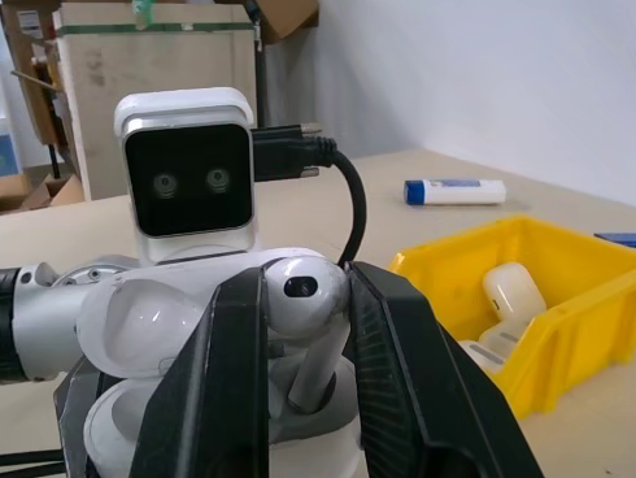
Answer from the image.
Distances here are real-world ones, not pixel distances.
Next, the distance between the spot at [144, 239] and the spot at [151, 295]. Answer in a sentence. As the crow flies, the spot at [144, 239] to the spot at [151, 295] is 5.0 cm.
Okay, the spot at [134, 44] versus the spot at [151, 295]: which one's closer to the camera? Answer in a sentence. Checking the spot at [134, 44] against the spot at [151, 295], the one with less depth is the spot at [151, 295].
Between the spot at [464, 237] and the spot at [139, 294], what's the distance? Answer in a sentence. Between the spot at [464, 237] and the spot at [139, 294], the distance is 30.1 cm.
